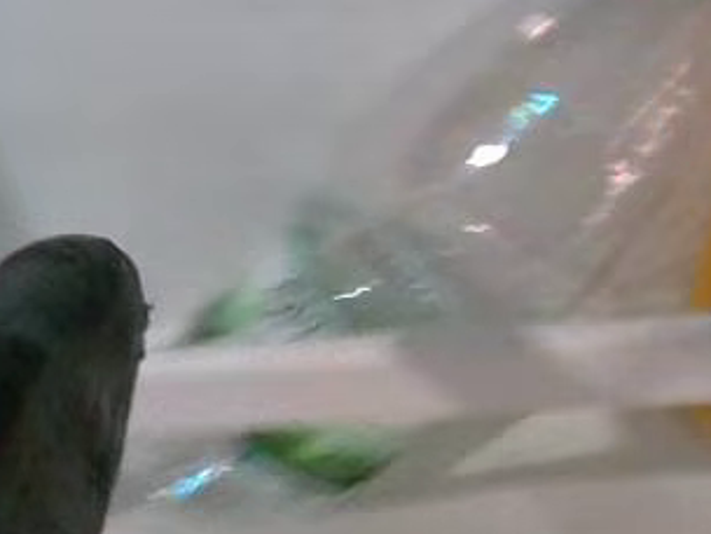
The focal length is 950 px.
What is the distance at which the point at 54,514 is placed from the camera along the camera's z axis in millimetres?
74

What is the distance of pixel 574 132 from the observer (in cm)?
18.5

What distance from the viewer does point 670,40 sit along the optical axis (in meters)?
0.177

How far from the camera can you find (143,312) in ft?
0.342

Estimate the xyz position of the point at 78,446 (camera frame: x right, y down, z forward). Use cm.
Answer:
(-2.3, 1.5, 8.0)

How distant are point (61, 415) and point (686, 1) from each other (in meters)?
0.147

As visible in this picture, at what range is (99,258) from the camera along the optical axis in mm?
94

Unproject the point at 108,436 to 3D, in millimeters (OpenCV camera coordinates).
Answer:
(-23, 16, 88)

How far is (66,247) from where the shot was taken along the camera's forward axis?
0.311 feet

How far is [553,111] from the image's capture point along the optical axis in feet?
0.613

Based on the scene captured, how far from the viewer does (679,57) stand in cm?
17.7

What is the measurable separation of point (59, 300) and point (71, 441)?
1.3 cm

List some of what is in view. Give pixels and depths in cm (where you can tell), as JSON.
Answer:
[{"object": "clear plastic bottle", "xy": [553, 158]}, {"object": "white rail", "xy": [417, 392], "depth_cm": 15.8}]
